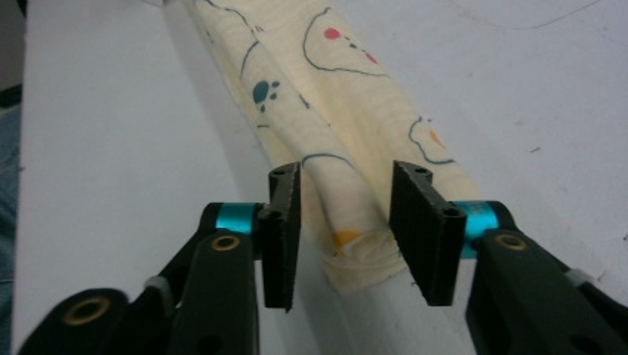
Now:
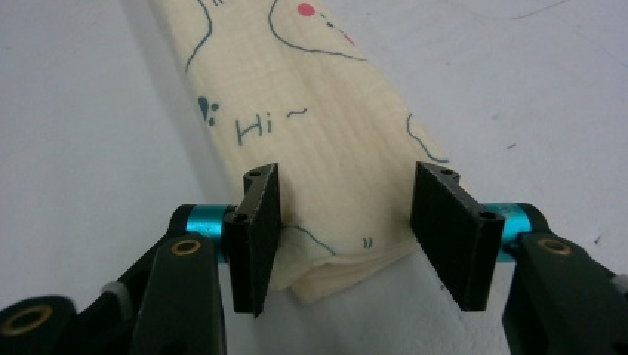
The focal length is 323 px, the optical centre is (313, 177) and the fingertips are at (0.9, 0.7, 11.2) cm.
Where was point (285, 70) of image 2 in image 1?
[313, 90]
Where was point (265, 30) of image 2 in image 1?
[300, 57]
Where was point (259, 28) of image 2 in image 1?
[296, 56]
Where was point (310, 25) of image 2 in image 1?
[334, 47]
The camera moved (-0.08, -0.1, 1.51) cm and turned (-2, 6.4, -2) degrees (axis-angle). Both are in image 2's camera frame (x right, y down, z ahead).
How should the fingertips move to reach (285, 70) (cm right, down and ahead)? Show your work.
Same point in image 1: (313, 90)
Lens distortion: small
With the camera's turn undone = (313, 90) rotated by (2, -6.4, 2) degrees = (280, 77)
Shift in y = 77 - 70 = 7 px, too small to triangulate
Estimated depth ~ 12.4 cm
Right of the camera = (x - centre x) * depth / focal length = (285 - 313) * 12.4 / 323 = -1.1 cm
Down from the camera = (y - centre y) * depth / focal length = (70 - 177) * 12.4 / 323 = -4.1 cm
Offset = (right, down, depth) - fingertips = (-1.1, -4.1, 12.4) - (0.9, 0.7, 11.2) = (-2.0, -4.8, 1.2) cm
If I closed now, would that point be between the fingertips? no
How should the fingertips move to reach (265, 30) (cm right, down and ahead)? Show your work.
Same point in image 1: (300, 57)
Lens distortion: small
With the camera's turn undone = (300, 57) rotated by (2, -6.4, 2) degrees = (268, 42)
Shift in y = 42 - 30 = 12 px
Pixels from centre = 42 - 177 = -135 px
Depth = (focal length * move down - pixels from centre * move ahead) / shift = (323 * (-0.1) - (-135) * 1.51) / 12 = (-32.3 - (-203.85)) / 12 = 171.55 / 12 = 14.3 cm
Right of the camera = (x - centre x) * depth / focal length = (265 - 313) * 14.3 / 323 = -2.1 cm
Down from the camera = (y - centre y) * depth / focal length = (30 - 177) * 14.3 / 323 = -6.5 cm
Offset = (right, down, depth) - fingertips = (-2.1, -6.5, 14.3) - (0.9, 0.7, 11.2) = (-3.0, -7.2, 3.1) cm
If I closed now, would that point be between the fingertips? no
